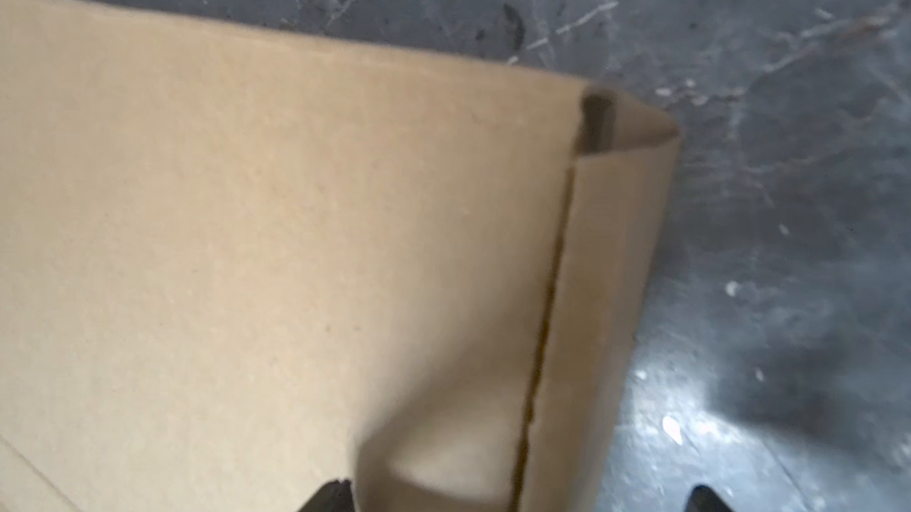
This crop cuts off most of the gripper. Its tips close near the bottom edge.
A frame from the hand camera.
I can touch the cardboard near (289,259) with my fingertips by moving 45 mm to the left, 41 mm up and 23 mm forward.
